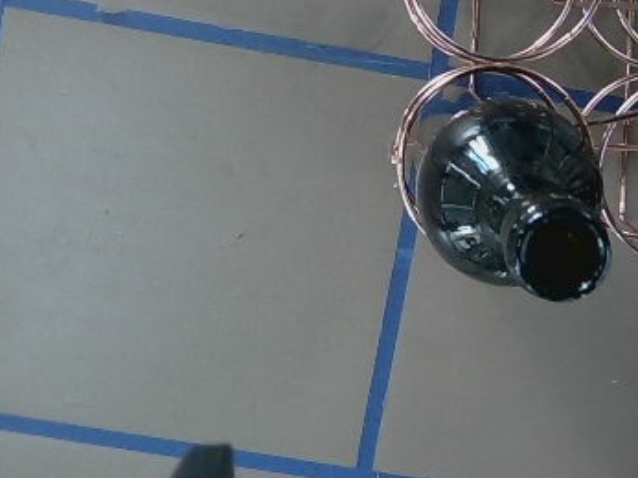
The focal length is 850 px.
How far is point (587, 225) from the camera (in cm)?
22.5
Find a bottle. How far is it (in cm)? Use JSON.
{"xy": [508, 175], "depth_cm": 29.8}
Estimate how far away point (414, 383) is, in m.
0.487
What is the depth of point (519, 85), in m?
0.463
